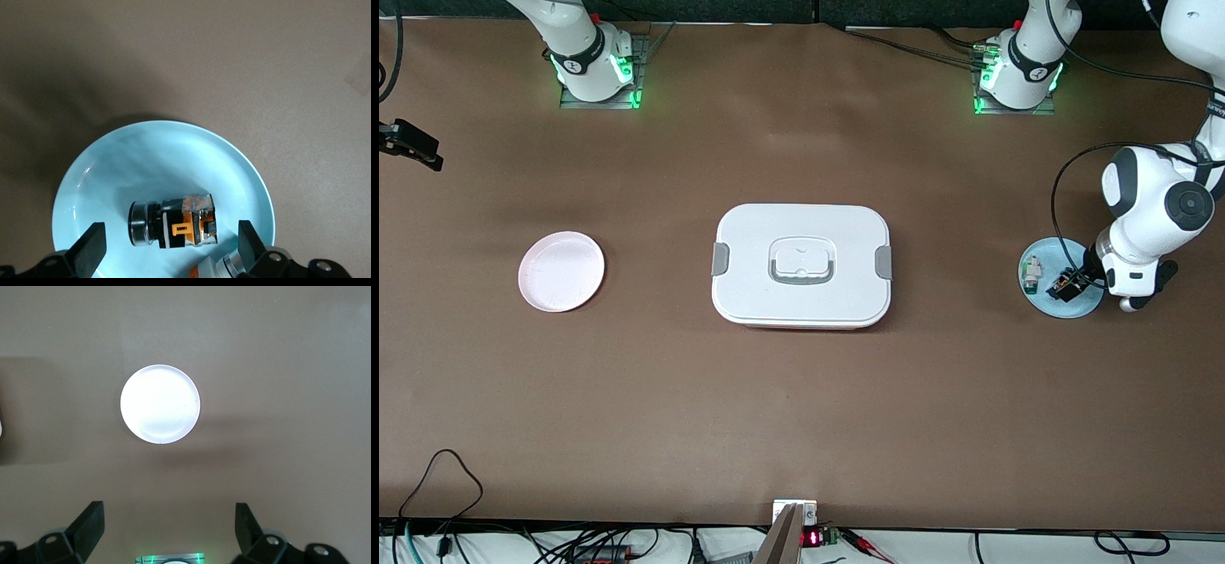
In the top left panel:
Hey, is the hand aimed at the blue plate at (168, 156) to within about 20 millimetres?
No
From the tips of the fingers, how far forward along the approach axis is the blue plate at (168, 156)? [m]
0.032 metres
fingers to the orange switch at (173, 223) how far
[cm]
0.5 centimetres
